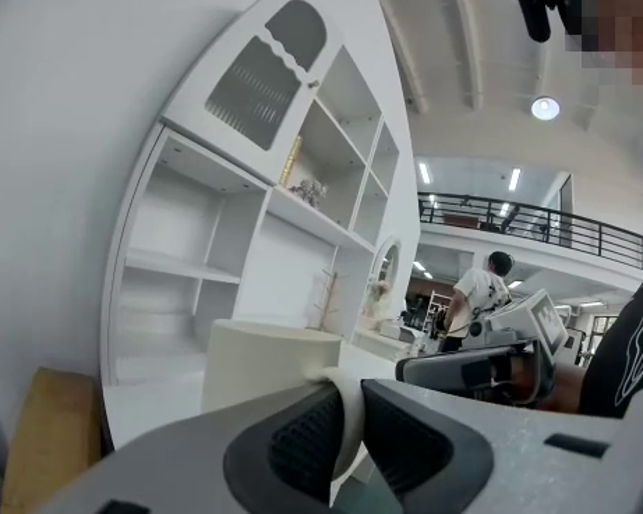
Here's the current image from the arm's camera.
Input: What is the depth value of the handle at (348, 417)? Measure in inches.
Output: 3.3 inches
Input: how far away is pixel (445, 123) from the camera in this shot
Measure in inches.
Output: 171.7 inches
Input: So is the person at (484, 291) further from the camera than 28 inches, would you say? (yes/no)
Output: Yes
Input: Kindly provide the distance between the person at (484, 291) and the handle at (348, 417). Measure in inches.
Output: 66.3 inches
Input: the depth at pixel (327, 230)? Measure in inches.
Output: 34.6 inches
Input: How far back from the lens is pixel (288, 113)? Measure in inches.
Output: 19.8 inches
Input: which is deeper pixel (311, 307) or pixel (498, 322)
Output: Pixel (311, 307)
